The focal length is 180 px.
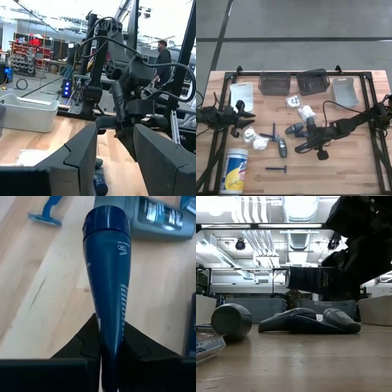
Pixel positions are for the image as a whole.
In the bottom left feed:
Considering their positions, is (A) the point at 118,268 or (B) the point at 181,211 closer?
(A) the point at 118,268

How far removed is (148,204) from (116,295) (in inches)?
5.30

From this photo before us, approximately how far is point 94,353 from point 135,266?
14.5cm

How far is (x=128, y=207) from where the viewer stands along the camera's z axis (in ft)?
0.560

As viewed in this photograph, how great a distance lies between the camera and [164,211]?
0.586 feet

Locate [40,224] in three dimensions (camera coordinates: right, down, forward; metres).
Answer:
(-0.071, -0.085, 0.215)

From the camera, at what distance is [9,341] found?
162 mm

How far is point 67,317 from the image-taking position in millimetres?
171

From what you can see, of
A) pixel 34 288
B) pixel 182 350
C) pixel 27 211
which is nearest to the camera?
pixel 182 350

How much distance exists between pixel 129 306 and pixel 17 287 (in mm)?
118

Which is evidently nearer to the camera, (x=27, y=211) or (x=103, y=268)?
(x=103, y=268)

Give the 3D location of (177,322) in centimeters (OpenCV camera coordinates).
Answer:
(7.4, 2.6, 16.8)

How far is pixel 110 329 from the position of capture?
77mm

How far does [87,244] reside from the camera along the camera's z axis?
97 millimetres

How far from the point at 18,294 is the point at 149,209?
0.157m

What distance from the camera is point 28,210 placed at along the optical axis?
0.225m

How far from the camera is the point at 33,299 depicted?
178mm
